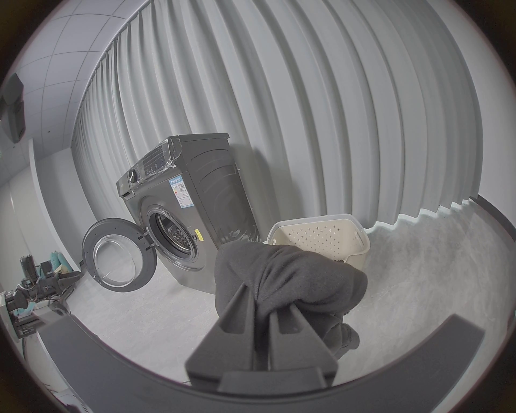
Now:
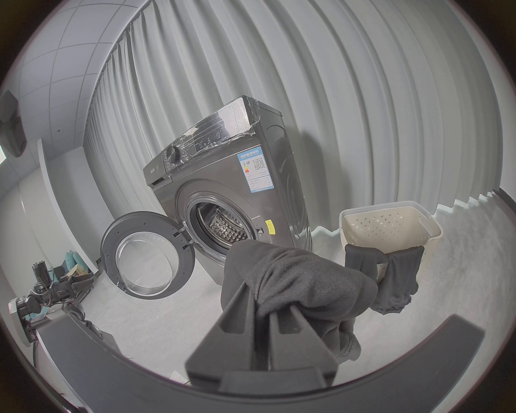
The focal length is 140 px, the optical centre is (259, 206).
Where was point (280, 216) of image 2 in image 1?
[203, 227]
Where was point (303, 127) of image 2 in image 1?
[255, 144]
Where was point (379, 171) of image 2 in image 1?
[328, 184]
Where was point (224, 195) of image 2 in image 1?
[167, 209]
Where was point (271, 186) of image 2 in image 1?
[192, 204]
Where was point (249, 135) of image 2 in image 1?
[172, 167]
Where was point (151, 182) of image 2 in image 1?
[121, 194]
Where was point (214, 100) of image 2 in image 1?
[180, 120]
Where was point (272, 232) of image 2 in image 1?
[201, 239]
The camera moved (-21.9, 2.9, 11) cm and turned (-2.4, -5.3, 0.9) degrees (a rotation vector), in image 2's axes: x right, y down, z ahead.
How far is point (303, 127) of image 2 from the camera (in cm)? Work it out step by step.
In image 1: (255, 144)
Lens distortion: too large to triangulate
Depth by eye ≈ 73.8 cm
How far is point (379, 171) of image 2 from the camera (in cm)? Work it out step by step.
In image 1: (328, 184)
Lens distortion: too large to triangulate
Depth by eye ≈ 69.6 cm
